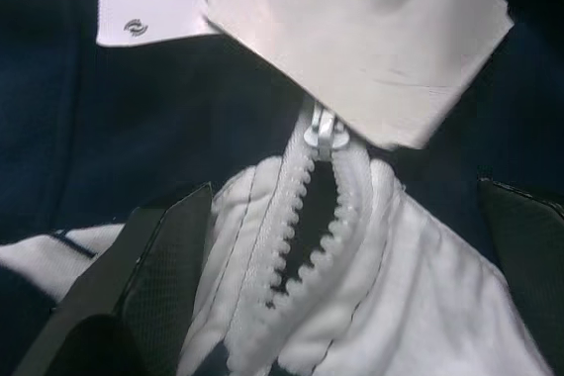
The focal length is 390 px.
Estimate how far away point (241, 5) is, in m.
0.101
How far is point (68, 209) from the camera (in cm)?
9.5
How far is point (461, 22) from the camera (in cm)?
10.2
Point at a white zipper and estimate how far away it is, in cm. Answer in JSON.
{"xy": [261, 328], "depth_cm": 7.9}
